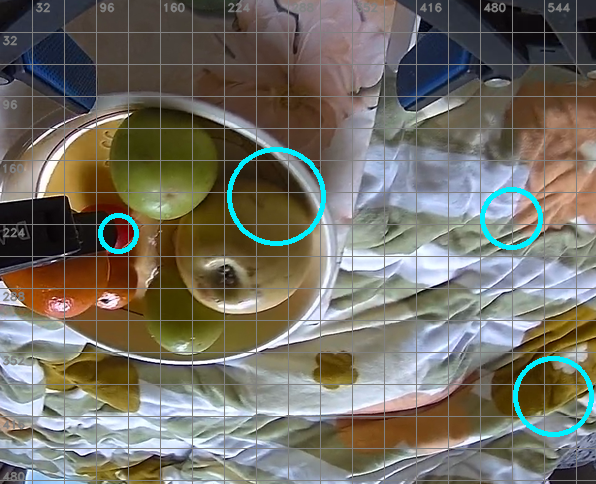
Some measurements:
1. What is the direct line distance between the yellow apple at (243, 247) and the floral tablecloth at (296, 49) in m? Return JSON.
{"answer_m": 0.096}
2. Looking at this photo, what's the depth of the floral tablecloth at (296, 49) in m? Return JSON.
{"answer_m": 0.206}
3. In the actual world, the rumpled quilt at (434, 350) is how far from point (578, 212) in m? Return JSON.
{"answer_m": 0.275}
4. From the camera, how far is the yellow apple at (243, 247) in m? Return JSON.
{"answer_m": 0.208}
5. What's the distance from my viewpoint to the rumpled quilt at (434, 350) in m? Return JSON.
{"answer_m": 0.632}
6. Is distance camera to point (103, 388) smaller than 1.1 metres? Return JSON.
{"answer": true}
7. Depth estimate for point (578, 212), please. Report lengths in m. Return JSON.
{"answer_m": 0.531}
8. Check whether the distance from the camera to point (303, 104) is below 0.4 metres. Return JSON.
{"answer": true}
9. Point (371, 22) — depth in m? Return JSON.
{"answer_m": 0.194}
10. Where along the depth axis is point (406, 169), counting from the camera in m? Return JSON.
{"answer_m": 0.470}
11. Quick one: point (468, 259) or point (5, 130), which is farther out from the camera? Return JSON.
{"answer": "point (468, 259)"}
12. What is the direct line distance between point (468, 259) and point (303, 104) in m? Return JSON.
{"answer_m": 0.409}
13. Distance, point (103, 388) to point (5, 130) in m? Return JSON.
{"answer_m": 0.524}
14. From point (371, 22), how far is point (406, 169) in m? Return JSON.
{"answer_m": 0.287}
